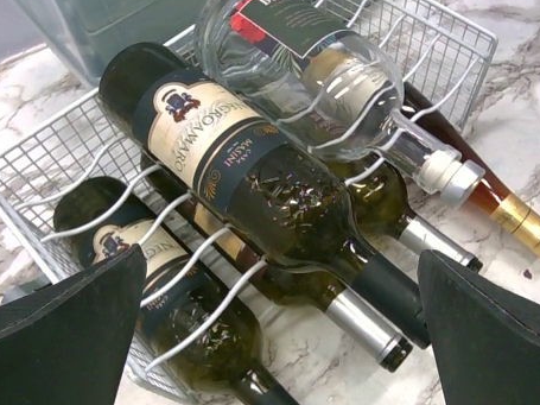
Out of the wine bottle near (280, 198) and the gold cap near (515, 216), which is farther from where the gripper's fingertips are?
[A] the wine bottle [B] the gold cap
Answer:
B
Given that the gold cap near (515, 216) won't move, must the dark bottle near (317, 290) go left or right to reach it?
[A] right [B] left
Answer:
A
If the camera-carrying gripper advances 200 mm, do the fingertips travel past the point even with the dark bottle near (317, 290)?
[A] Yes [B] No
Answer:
A
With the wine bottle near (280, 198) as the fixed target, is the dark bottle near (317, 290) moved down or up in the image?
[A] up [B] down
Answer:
A
